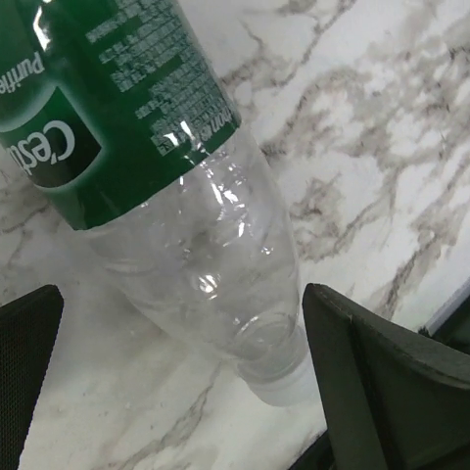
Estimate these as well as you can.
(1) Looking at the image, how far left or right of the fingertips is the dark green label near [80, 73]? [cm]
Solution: left by 2.1 cm
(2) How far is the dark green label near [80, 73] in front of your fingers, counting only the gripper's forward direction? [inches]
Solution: 0.5 in
